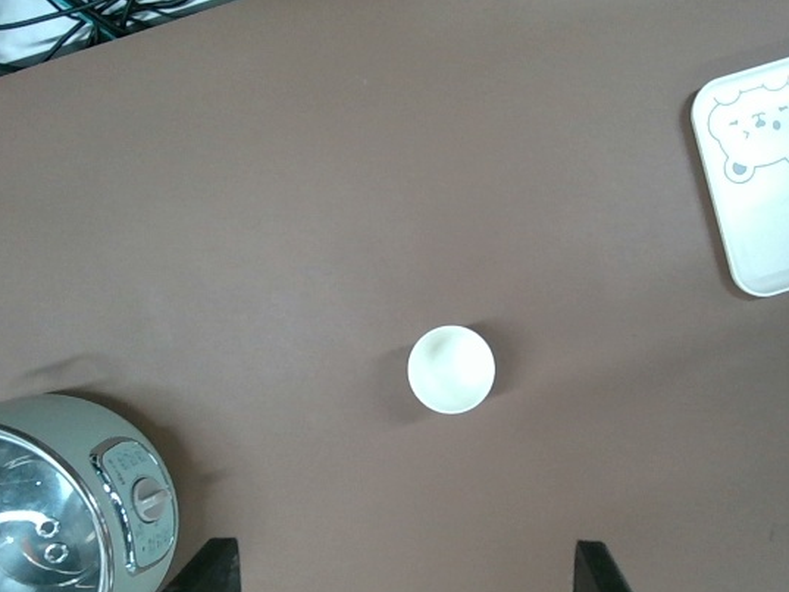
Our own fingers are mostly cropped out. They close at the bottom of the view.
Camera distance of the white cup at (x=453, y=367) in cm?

~56.1cm

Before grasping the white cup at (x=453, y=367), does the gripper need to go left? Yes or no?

No

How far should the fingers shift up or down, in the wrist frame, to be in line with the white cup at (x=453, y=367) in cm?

1.6cm up

